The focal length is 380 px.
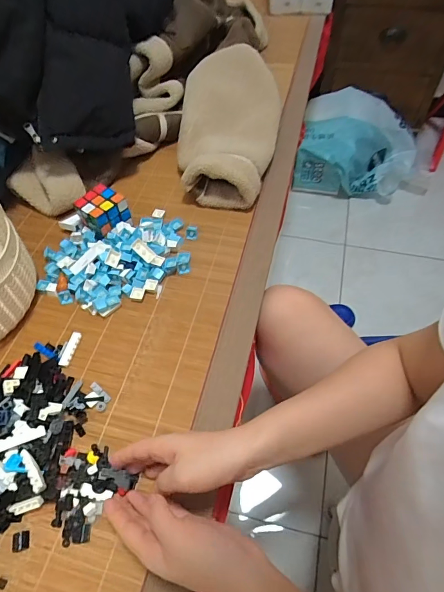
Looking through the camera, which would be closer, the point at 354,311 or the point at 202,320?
the point at 202,320

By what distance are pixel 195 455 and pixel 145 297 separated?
264 mm

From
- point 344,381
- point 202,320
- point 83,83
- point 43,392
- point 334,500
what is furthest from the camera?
point 334,500

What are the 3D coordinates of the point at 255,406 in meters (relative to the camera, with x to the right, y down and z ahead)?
(0.080, 0.261, 0.888)

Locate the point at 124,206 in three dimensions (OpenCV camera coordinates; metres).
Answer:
(-0.153, -0.140, 0.591)

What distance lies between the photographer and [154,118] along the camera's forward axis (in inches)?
28.71

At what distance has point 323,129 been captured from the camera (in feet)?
4.197

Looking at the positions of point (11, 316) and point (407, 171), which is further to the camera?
point (407, 171)

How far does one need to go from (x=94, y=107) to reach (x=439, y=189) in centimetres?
122.1

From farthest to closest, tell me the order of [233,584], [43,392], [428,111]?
1. [428,111]
2. [43,392]
3. [233,584]

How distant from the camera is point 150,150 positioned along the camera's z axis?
729 mm

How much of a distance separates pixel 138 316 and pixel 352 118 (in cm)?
114.1

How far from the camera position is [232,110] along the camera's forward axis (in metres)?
0.726

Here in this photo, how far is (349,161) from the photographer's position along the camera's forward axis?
1228mm

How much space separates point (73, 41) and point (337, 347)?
619mm

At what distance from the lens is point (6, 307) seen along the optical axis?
1.563ft

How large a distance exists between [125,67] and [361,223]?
2.918 feet

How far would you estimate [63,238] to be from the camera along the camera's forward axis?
0.633 meters

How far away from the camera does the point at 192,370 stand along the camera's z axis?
47.8cm

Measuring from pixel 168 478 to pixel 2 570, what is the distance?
0.199 metres

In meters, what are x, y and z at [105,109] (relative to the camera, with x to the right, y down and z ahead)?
(-0.196, -0.313, 0.631)

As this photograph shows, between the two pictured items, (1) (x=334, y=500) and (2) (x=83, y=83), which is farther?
(1) (x=334, y=500)

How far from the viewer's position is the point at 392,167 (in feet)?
4.412
